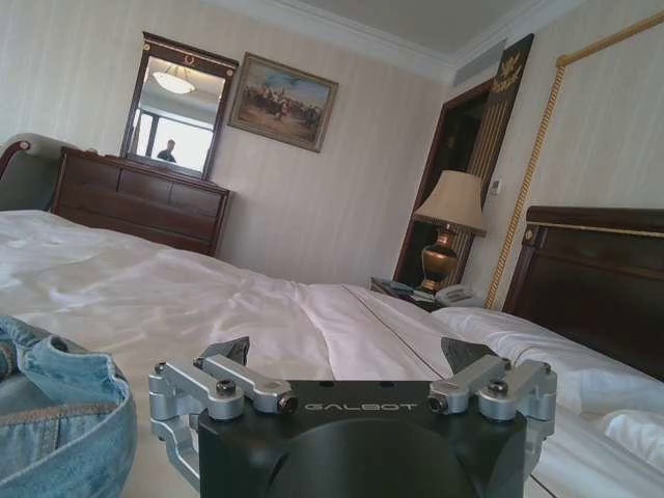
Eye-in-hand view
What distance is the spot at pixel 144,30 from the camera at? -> 3.149 metres
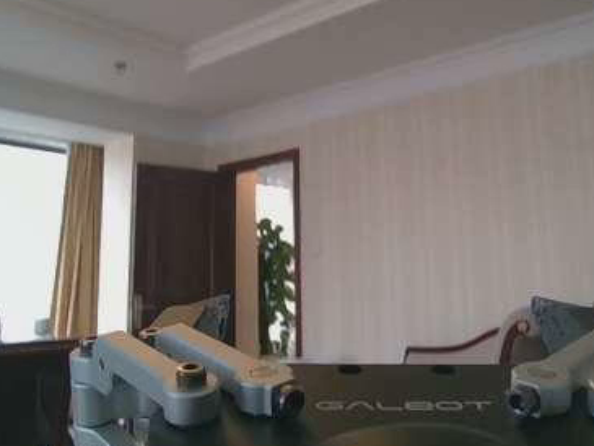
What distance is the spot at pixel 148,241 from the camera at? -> 4.891 metres
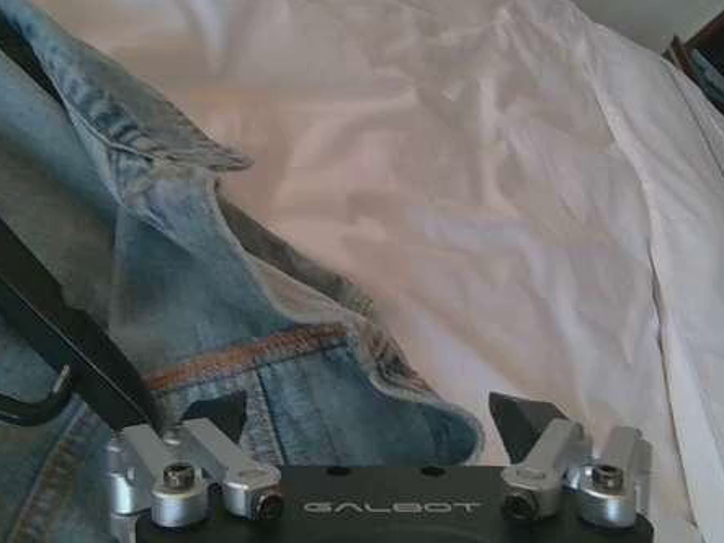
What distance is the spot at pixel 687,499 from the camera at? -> 0.476 metres
